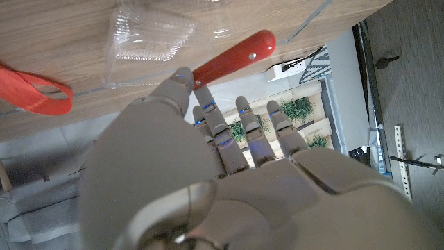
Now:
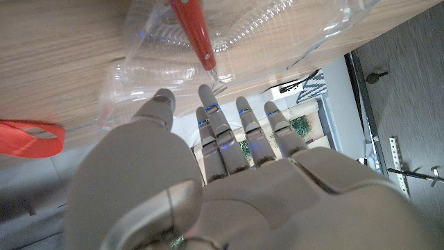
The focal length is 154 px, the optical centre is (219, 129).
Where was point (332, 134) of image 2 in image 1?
[334, 116]
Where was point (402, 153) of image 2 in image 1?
[406, 141]
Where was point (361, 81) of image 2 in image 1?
[370, 65]
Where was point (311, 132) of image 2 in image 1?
[313, 114]
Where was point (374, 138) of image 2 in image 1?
[378, 126]
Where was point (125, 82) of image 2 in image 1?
[127, 36]
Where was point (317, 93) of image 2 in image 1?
[320, 74]
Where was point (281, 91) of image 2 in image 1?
[283, 69]
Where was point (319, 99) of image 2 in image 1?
[323, 80]
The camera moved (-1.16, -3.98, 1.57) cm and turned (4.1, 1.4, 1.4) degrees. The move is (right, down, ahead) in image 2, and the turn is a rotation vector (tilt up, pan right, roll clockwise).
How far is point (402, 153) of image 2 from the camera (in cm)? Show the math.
Match in image 1: (406, 141)
Lens distortion: small
Corrected for the turn = (406, 141) rotated by (-4.1, -1.4, -1.4) degrees = (399, 147)
Parallax in y = 147 - 153 = -6 px, too small to triangulate
Estimated depth ≈ 132.0 cm
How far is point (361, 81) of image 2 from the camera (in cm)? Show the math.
Match in image 1: (370, 65)
Lens distortion: small, but non-square pixels can throw off triangulation
Estimated depth ≈ 147.2 cm
